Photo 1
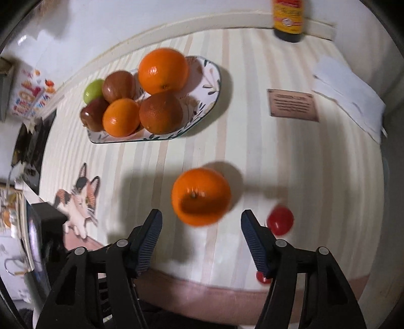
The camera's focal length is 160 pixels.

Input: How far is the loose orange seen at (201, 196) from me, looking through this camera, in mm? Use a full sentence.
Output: The loose orange seen at (201, 196) has a depth from the camera of 142 mm.
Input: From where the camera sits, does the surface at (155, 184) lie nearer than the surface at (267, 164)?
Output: no
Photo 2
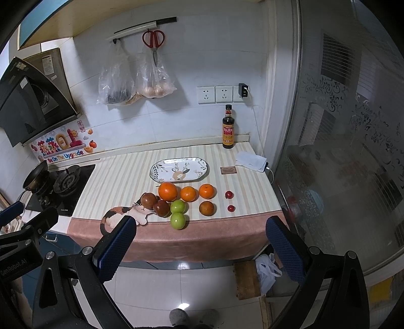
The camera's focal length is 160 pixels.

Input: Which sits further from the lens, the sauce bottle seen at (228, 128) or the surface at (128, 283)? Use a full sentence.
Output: Comparing how far the surface at (128, 283) and the sauce bottle seen at (228, 128) are from the camera, the farther is the surface at (128, 283).
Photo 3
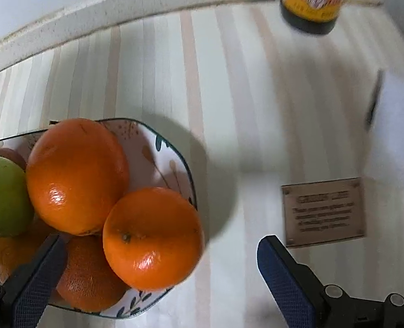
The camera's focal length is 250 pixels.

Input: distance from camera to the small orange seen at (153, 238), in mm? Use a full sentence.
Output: The small orange seen at (153, 238) sits 126 mm from the camera.
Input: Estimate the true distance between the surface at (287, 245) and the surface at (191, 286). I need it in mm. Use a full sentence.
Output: distance from the surface at (287, 245) to the surface at (191, 286) is roughly 80 mm
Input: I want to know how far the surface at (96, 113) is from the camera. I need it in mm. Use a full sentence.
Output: The surface at (96, 113) lies at roughly 232 mm from the camera.
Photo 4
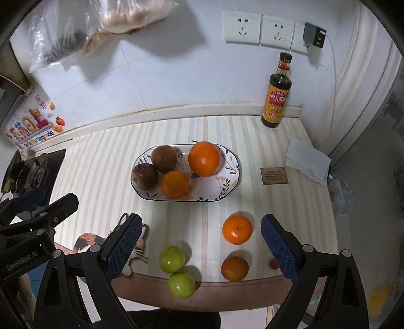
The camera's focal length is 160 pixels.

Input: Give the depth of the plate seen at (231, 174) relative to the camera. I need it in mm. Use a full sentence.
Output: From where the picture was taken, the plate seen at (231, 174) is about 375 mm away.
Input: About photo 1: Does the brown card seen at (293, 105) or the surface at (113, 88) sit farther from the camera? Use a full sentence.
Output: Of the brown card seen at (293, 105) and the surface at (113, 88), the more distant from the viewpoint is the surface at (113, 88).
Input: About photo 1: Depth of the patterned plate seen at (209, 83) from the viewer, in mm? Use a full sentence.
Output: The patterned plate seen at (209, 83) appears at a camera distance of 199 mm.
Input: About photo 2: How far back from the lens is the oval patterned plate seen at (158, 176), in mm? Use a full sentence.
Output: Measured from the camera, the oval patterned plate seen at (158, 176) is 735 mm away.
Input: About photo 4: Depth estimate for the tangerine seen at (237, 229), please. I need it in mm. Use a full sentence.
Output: The tangerine seen at (237, 229) lies at roughly 284 mm from the camera.
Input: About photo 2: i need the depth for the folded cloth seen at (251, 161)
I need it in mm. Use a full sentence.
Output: From the lens, the folded cloth seen at (251, 161) is about 748 mm away.
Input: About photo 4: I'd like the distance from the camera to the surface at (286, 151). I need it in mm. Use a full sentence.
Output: The surface at (286, 151) is at a depth of 410 mm.
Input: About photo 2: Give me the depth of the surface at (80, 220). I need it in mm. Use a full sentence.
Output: From the lens, the surface at (80, 220) is about 564 mm away.
